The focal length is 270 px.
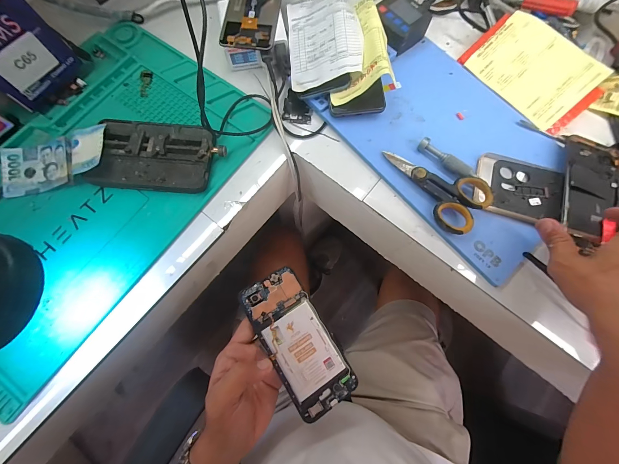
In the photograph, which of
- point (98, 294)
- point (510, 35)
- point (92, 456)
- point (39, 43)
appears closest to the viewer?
point (98, 294)

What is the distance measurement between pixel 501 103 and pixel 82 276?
23.32 inches

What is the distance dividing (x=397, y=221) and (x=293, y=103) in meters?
0.220

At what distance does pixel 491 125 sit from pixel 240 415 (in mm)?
475

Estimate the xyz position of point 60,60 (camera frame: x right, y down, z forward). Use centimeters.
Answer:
(-32.5, -22.5, 35.7)

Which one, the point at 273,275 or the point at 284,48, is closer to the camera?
the point at 273,275

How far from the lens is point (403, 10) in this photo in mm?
394

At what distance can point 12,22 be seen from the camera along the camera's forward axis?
0.999ft

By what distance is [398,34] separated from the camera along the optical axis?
1.241 ft

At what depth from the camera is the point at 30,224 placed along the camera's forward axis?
0.323 m

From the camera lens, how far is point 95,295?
11.98 inches

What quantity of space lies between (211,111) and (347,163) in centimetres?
19.8

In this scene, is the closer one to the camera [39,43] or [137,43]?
[39,43]

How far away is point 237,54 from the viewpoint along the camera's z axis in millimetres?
381

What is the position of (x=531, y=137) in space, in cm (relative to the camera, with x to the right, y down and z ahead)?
(31.1, -13.3, 38.2)

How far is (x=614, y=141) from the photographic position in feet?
1.252

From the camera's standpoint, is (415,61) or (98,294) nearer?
(98,294)

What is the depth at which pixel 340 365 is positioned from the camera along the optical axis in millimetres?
313

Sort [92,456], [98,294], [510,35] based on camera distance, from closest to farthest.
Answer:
[98,294]
[510,35]
[92,456]

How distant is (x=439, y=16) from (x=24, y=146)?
2.074ft

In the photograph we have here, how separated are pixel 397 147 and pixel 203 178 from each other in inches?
9.95

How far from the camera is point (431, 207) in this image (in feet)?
1.112

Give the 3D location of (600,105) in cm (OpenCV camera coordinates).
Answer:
(43.3, -18.9, 40.5)
